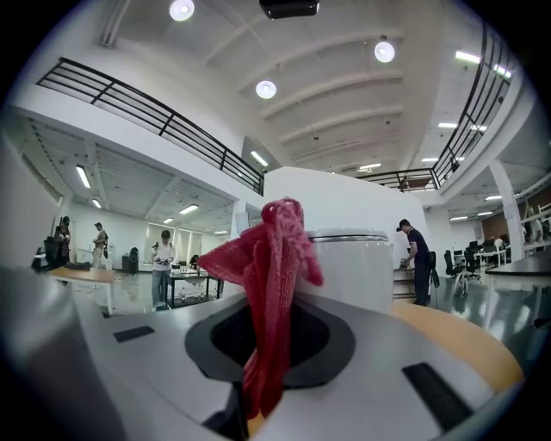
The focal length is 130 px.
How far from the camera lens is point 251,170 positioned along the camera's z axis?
154.65 inches

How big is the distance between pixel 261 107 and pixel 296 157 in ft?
8.91

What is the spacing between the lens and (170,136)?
189.2cm

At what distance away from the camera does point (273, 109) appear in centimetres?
377.0

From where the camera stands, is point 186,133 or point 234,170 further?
point 234,170

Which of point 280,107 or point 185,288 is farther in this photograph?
point 280,107

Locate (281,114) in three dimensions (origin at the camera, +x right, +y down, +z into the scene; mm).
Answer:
(322, -4120, 3981)

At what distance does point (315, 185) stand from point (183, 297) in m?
3.83

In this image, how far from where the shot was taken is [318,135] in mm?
4566

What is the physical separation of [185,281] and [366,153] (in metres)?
7.82

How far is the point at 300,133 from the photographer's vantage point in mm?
4548

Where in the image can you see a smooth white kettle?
[355,276]

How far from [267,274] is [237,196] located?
325.6cm

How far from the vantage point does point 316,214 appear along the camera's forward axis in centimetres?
298.7

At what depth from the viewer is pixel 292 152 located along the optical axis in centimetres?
557.0

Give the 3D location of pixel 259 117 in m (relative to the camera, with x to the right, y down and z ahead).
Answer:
(-0.525, -4.142, 4.130)

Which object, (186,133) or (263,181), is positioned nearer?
(186,133)

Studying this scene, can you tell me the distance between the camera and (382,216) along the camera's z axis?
229.6cm
